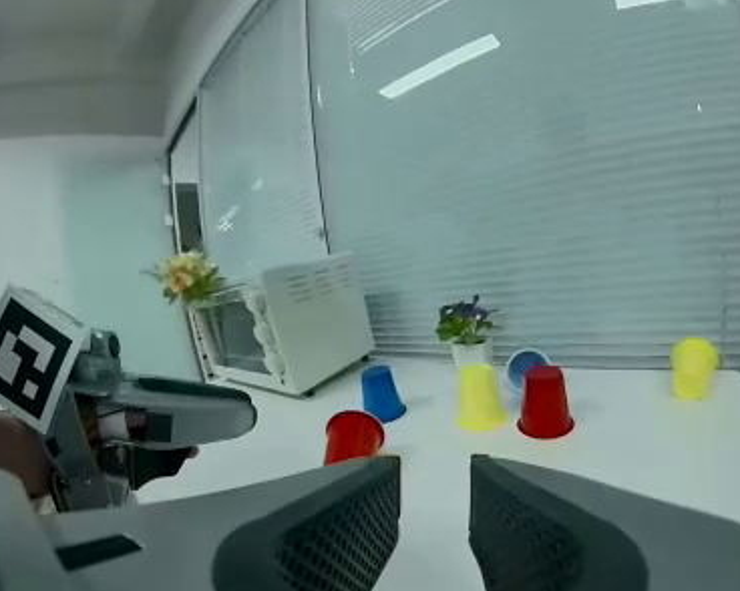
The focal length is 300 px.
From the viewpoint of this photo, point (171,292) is 64.6 centimeters away.
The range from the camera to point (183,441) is 17.5 centimeters.
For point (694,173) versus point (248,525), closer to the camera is point (248,525).
